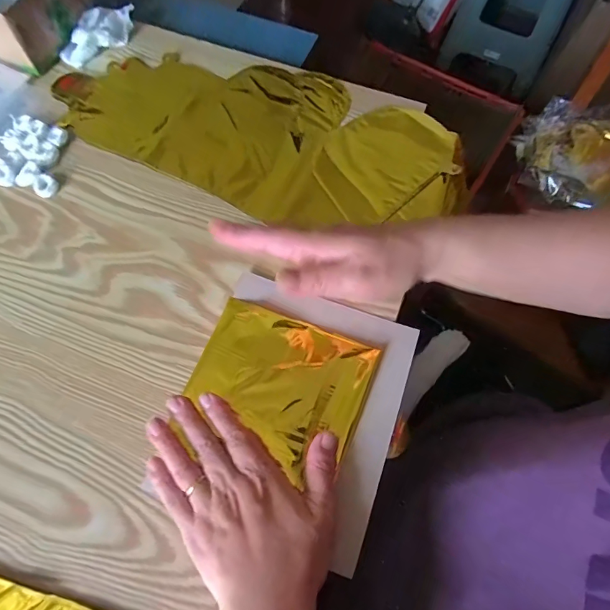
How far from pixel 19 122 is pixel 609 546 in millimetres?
593

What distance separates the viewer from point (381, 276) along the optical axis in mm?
264

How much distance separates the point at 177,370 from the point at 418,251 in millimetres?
215

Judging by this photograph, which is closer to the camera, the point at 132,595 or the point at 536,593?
the point at 536,593

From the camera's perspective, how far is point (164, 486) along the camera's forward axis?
0.29 metres

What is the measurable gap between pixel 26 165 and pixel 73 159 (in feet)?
0.14

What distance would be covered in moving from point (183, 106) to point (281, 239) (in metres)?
0.28

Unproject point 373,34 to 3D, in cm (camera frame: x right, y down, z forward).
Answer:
(28.6, -112.5, 169.5)

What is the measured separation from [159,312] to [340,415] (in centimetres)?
18.1

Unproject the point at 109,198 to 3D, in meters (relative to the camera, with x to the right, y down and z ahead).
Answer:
(-0.197, -0.108, 0.412)

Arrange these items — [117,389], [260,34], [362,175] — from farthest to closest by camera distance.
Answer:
[260,34], [362,175], [117,389]

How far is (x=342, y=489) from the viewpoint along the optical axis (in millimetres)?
306

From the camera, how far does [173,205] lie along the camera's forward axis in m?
0.41

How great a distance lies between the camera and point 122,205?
1.341 feet

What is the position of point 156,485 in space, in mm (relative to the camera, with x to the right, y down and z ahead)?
(-105, 128, 288)

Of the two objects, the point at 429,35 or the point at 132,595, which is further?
the point at 429,35

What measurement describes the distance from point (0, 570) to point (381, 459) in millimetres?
279

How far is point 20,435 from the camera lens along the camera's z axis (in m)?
0.32

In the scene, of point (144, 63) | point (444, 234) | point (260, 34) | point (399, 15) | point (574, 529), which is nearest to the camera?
point (574, 529)

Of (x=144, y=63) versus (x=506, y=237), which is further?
(x=144, y=63)

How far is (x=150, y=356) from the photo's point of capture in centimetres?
34.6

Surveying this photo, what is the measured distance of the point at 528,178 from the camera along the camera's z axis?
0.72 meters

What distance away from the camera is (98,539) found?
0.949 ft
